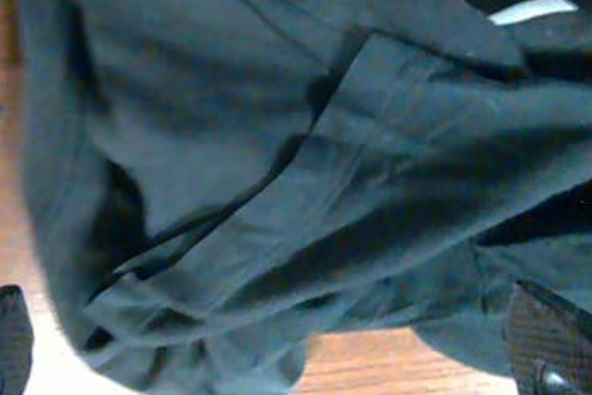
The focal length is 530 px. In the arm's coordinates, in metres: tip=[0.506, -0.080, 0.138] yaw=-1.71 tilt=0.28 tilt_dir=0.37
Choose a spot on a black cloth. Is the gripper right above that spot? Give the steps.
Black cloth: pixel (325, 154)
Spot straight below the gripper: (307, 158)
Error right in the picture: about 0.007 m
Error up in the picture: about 0.001 m
Picture right, in the arm's axes = (cos(yaw), sin(yaw)) = (cos(-1.71), sin(-1.71)) = (-0.139, -0.990)
Picture up, in the arm's axes = (-sin(yaw), cos(yaw)) = (0.990, -0.139)
Move = error right * picture right + error up * picture up = 0.007 * (-0.139, -0.990) + 0.001 * (0.990, -0.139) = (0.000, -0.007) m
Goal = tip + move = (0.506, -0.080) + (0.000, -0.007) = (0.506, -0.087) m
Length of the move = sqrt(0.000^2 + (-0.007)^2) = 0.007 m
Lined up (within 0.02 m)? 0.007 < 0.02, so yes
